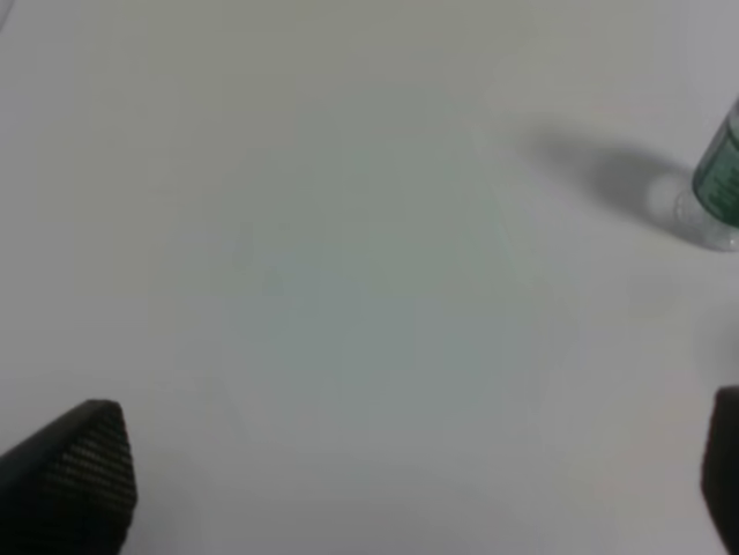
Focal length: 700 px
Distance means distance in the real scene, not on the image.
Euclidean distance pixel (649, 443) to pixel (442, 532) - 10.4 cm
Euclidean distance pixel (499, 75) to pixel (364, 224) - 16.8 cm
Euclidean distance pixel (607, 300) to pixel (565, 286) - 2.2 cm
